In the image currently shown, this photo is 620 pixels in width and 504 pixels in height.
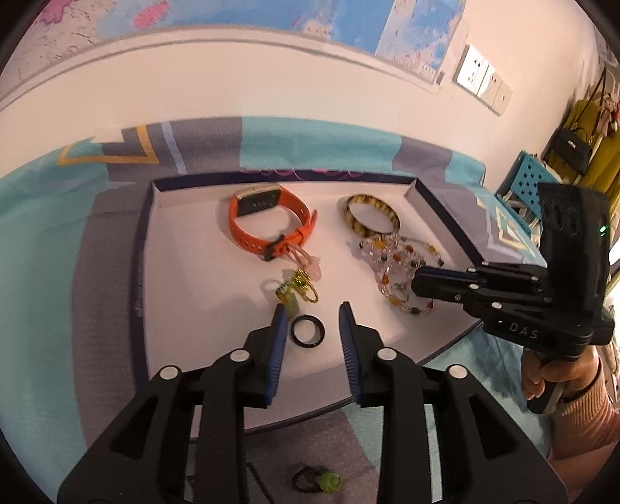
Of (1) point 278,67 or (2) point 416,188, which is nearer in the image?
(1) point 278,67

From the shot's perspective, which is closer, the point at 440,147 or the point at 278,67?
the point at 278,67

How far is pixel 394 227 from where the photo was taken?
23.5 cm

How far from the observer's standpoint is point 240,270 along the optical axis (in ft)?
0.532

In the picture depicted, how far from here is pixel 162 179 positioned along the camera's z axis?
0.536 feet

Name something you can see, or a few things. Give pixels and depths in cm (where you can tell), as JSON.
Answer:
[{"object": "orange watch", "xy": [267, 221], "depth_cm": 19.9}, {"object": "black ring", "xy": [307, 330]}, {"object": "tortoiseshell bangle", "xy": [372, 217]}, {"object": "white-lined tray", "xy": [182, 279], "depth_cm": 14.4}]

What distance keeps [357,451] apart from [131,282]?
0.163m

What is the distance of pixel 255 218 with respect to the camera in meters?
0.198

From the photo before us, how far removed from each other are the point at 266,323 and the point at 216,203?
116 millimetres

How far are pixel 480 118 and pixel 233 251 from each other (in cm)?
57.2

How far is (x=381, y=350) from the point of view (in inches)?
3.04

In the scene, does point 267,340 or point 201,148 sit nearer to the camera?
point 267,340

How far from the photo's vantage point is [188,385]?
2.49 inches

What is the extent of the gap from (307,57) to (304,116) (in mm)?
82

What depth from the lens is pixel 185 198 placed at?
0.600ft

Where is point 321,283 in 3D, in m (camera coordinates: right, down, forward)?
(0.007, 0.024, 0.173)

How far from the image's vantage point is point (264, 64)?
0.668 ft

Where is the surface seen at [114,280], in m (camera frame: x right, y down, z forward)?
(-0.141, 0.022, 0.126)
